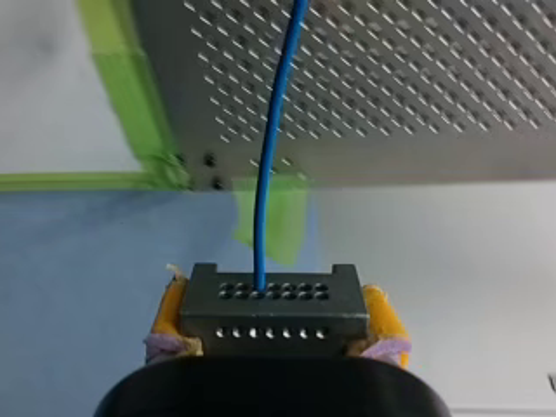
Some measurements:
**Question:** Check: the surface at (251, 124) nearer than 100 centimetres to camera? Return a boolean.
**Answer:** true

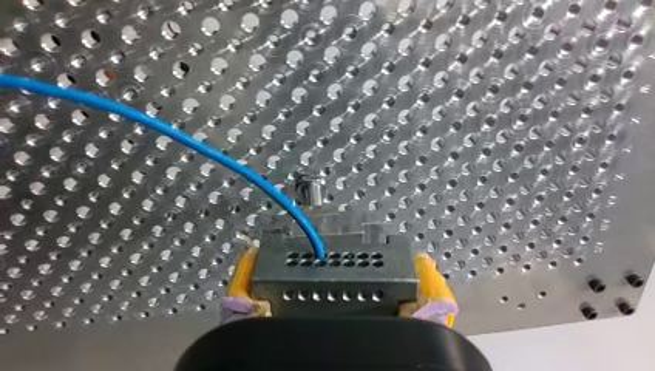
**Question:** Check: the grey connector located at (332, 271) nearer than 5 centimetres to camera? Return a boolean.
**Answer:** false

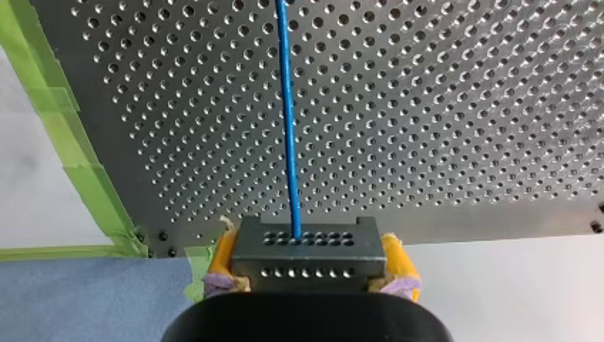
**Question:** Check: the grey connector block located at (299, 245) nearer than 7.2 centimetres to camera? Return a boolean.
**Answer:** false

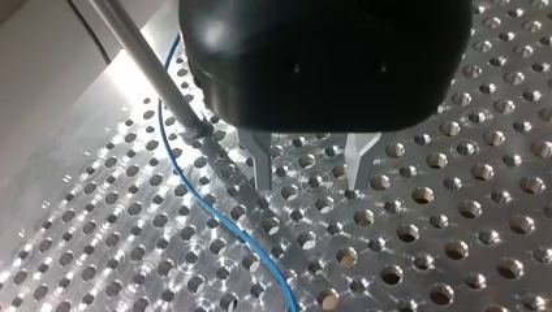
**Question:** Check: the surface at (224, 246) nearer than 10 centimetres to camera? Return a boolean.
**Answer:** false

